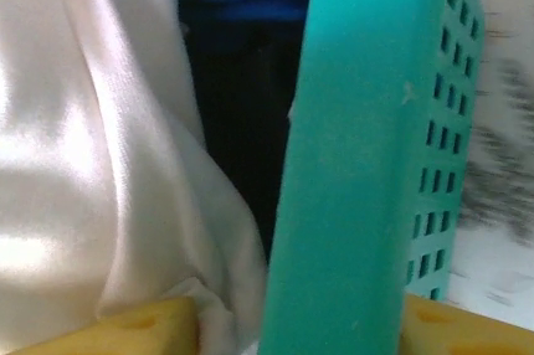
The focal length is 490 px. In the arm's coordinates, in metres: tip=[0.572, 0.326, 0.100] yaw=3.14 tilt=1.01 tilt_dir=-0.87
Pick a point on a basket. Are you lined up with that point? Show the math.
Basket: at (393, 45)
Where the gripper would land if lowered straight down: (285, 315)
Error right in the picture ~ 0.043 m
Error up in the picture ~ 0.034 m
Picture right, in the arm's axes = (cos(yaw), sin(yaw)) = (cos(3.14), sin(3.14)) = (-1.000, 0.002)
Picture up, in the arm's axes = (-sin(yaw), cos(yaw)) = (-0.002, -1.000)
Move = error right * picture right + error up * picture up = 0.043 * (-1.000, 0.002) + 0.034 * (-0.002, -1.000) = (-0.043, -0.034) m
Target = tip + move = (0.572, 0.326) + (-0.043, -0.034) = (0.529, 0.292) m
Distance to move = sqrt((-0.043)**2 + (-0.034)**2) = 0.055 m
Lined up (within 0.02 m)? 0.055 >= 0.02, so no
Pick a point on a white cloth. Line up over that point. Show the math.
White cloth: at (54, 196)
Where the gripper would land if lowered straight down: (285, 315)
Error right in the picture ~ -0.015 m
Error up in the picture ~ 0.022 m
Picture right, in the arm's axes = (cos(yaw), sin(yaw)) = (cos(3.14), sin(3.14)) = (-1.000, 0.002)
Picture up, in the arm's axes = (-sin(yaw), cos(yaw)) = (-0.002, -1.000)
Move = error right * picture right + error up * picture up = -0.015 * (-1.000, 0.002) + 0.022 * (-0.002, -1.000) = (0.015, -0.022) m
Target = tip + move = (0.572, 0.326) + (0.015, -0.022) = (0.587, 0.304) m
Distance to move = sqrt(0.015**2 + (-0.022)**2) = 0.027 m
Lined up already (within 0.02 m)? 0.027 >= 0.02, so no
